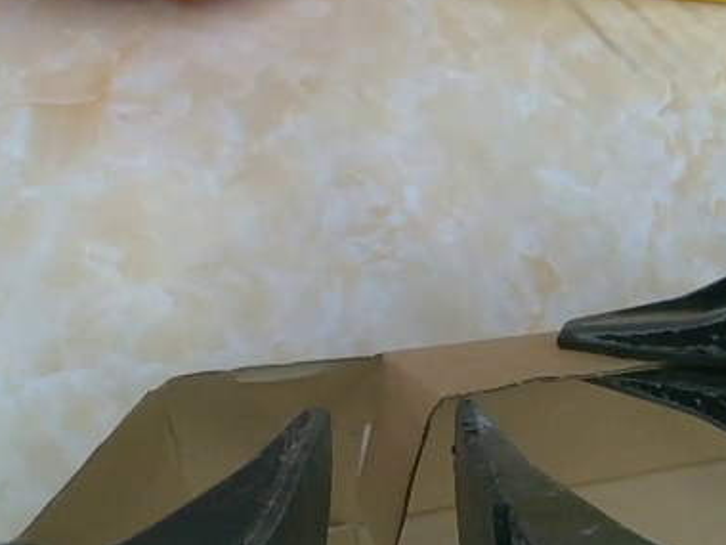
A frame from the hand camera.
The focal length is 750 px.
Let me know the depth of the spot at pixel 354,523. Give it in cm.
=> 26.0 cm
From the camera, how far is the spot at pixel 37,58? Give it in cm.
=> 31.8 cm
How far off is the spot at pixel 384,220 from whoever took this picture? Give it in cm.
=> 32.0 cm
